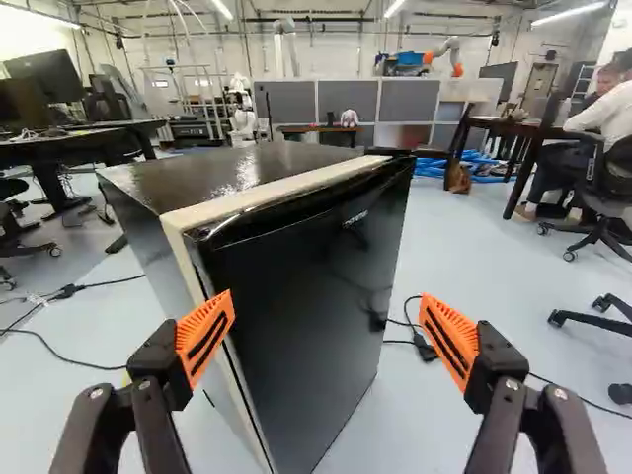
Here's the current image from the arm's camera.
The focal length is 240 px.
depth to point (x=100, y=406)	94 mm
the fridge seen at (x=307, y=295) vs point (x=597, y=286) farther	point (x=597, y=286)
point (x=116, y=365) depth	926 mm
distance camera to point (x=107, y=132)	1313 mm
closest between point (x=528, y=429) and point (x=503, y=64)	point (x=528, y=429)
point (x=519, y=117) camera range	2012 mm
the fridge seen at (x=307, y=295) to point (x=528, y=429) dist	274 mm
